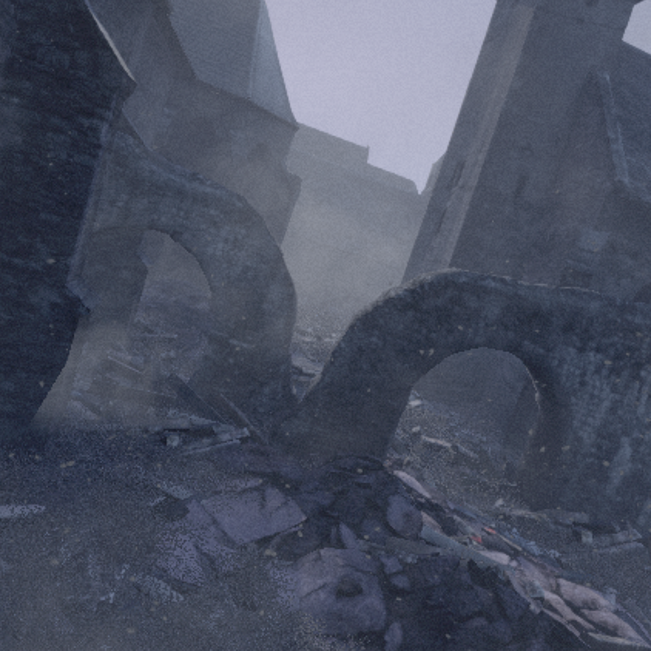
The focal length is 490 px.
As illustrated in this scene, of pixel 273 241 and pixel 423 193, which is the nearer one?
pixel 273 241

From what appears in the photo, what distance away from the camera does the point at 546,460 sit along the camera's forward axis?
29.9 feet

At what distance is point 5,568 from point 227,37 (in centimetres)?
1890

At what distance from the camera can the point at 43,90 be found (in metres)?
5.37

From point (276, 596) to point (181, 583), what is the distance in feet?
3.18

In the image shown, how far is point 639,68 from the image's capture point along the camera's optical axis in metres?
15.0

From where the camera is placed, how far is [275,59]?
19536 millimetres

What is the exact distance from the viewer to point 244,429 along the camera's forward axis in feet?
27.5

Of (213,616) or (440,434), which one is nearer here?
(213,616)

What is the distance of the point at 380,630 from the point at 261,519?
1.97 metres

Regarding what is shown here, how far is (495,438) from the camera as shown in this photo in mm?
12948

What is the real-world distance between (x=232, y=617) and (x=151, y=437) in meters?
3.03

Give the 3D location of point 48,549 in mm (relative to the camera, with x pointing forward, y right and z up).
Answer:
(5290, -2675, -2131)

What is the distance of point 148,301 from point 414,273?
8.51 meters

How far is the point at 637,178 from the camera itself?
12.4m

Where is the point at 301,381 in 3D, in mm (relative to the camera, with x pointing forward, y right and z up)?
(12652, -561, -1317)

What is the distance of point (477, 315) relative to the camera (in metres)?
8.24

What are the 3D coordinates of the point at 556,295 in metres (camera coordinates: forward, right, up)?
(8.35, 4.02, 0.56)

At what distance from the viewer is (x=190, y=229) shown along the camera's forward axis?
862cm

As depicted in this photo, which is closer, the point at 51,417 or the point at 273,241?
the point at 51,417

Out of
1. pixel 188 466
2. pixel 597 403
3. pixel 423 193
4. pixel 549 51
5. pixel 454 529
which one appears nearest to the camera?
pixel 188 466

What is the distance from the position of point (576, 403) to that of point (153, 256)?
13.4 meters

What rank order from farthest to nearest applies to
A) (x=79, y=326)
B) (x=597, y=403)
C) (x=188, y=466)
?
(x=597, y=403) > (x=188, y=466) > (x=79, y=326)
